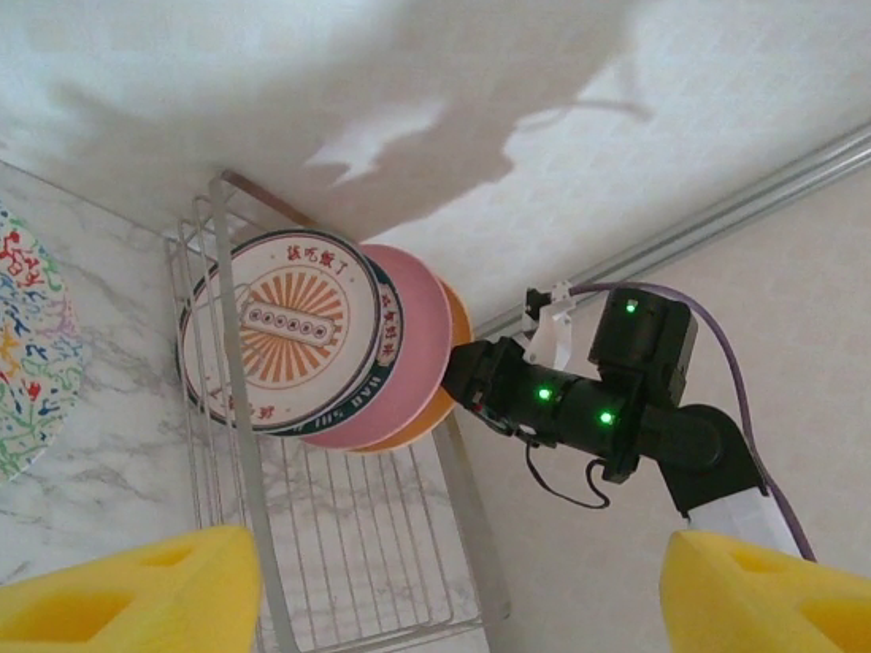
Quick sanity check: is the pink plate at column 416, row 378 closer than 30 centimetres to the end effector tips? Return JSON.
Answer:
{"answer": false}
